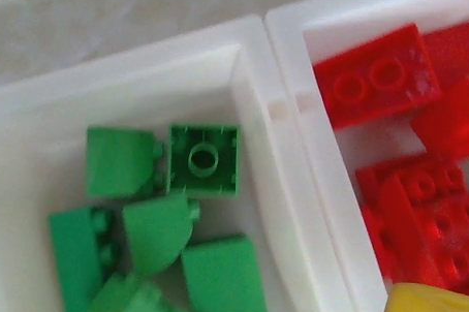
answer left or right: which way must the green lego located at column 129, row 310 move to be horizontally centred in the image? Return JSON.
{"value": "right"}
To bring the smaller green brick located at column 205, row 151 over to the green lego located at column 129, row 310, does the robot need to move it down or up in the image? Return JSON.
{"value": "down"}
For the green lego located at column 129, row 310, the stationary target, which direction must the smaller green brick located at column 205, row 151 be moved horizontally in the image? Return JSON.
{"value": "left"}
Is the width of the smaller green brick located at column 205, row 151 greater than 50 mm? Return JSON.
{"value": false}
